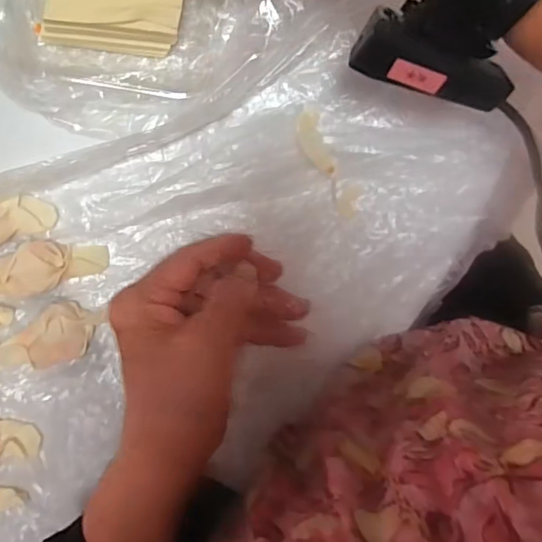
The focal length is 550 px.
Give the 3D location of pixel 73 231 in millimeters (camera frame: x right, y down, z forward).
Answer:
(-126, -25, 327)

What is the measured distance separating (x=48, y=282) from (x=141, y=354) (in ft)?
0.346

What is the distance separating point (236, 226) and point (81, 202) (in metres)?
0.098

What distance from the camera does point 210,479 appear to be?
32.8 centimetres

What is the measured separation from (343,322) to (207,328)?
0.389 ft

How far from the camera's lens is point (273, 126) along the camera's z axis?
1.112ft

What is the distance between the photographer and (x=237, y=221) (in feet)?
1.114

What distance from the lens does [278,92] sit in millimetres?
340

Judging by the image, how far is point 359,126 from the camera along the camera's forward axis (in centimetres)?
34.8

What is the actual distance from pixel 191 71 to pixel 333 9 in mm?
88

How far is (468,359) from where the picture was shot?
0.342m

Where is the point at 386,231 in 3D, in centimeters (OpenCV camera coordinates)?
(6.4, -2.7, 35.2)

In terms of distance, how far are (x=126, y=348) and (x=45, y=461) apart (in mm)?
136

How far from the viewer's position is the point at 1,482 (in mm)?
335

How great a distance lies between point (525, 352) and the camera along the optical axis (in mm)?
379

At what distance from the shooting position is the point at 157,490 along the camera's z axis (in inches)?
10.11

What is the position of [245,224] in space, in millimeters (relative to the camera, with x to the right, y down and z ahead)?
(-19, -31, 340)

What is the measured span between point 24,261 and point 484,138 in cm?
28.1
